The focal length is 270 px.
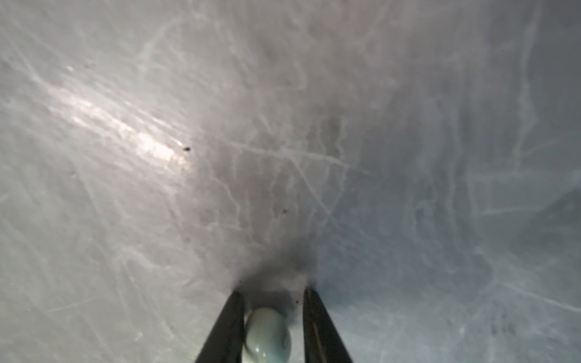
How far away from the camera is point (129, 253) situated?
0.278 feet

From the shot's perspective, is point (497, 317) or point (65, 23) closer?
point (65, 23)

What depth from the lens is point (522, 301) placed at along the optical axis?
107 millimetres

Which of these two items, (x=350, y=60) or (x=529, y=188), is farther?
(x=529, y=188)

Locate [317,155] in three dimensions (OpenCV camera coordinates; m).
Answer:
(0.007, -0.007, 0.071)

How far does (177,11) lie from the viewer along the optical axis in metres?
0.051

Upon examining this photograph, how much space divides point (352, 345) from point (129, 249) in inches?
3.62

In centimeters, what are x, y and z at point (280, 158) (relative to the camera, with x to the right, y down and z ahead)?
(-0.3, -0.6, 7.1)

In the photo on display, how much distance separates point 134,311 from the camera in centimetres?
9.9

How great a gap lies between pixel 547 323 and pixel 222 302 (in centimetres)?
12.4

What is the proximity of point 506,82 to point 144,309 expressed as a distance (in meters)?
0.128

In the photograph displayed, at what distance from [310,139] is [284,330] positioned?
6.5 cm

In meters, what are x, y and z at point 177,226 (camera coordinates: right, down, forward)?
(-0.035, 0.012, 0.080)

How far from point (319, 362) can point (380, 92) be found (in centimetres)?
6.3

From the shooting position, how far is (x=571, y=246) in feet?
0.308

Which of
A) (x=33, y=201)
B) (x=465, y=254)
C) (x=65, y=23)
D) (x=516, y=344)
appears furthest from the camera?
(x=516, y=344)

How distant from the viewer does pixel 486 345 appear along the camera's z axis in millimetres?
120

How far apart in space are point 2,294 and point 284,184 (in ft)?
0.351

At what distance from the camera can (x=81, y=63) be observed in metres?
0.055

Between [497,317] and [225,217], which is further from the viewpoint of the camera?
[497,317]

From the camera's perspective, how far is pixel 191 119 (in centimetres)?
6.4

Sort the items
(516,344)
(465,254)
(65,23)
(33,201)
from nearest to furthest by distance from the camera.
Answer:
(65,23)
(33,201)
(465,254)
(516,344)

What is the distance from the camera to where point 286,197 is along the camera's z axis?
0.077 metres
